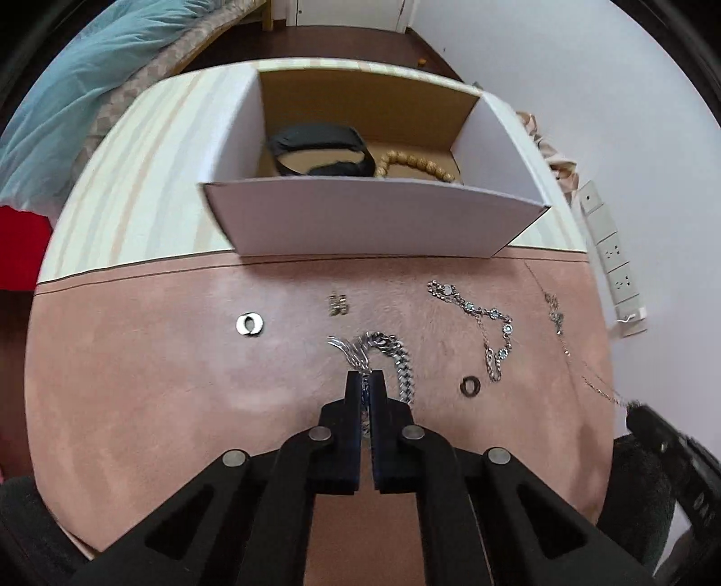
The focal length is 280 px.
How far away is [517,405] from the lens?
16.0 cm

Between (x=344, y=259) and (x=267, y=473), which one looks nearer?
(x=267, y=473)

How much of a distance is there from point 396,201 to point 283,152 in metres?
0.07

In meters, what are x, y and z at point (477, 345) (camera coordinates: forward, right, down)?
(0.168, 0.075, 0.025)

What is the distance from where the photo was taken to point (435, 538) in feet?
0.13

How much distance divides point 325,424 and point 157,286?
14.6 centimetres

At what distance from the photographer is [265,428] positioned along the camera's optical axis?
0.439 feet

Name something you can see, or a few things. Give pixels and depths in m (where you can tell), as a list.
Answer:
- gem bracelet (484, 315)
- white box (361, 221): 0.137 m
- black band (322, 152)
- heavy curb chain (405, 375)

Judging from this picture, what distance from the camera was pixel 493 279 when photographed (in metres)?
0.19

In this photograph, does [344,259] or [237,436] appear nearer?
[237,436]

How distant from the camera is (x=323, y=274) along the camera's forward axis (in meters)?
0.17

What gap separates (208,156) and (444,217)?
12.2 centimetres

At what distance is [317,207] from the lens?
0.12 meters

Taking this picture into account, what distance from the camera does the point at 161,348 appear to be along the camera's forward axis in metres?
0.14

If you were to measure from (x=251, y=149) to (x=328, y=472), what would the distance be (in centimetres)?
18.5

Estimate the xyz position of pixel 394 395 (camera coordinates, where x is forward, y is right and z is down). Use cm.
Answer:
(15.1, 1.8, 5.1)

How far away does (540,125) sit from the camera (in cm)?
65.9

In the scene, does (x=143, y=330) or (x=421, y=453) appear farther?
(x=143, y=330)
